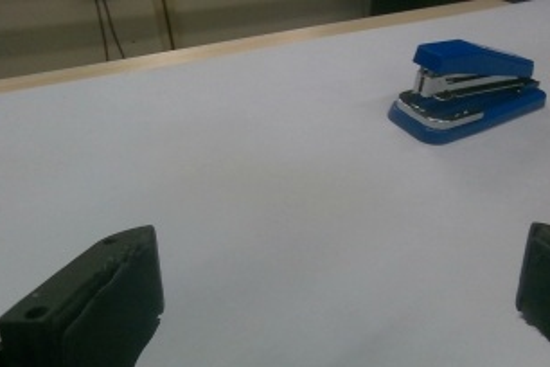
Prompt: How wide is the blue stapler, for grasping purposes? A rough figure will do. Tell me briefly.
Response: About 7 cm, judging by the image.

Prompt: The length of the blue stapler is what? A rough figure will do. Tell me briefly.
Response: Around 12 cm long.

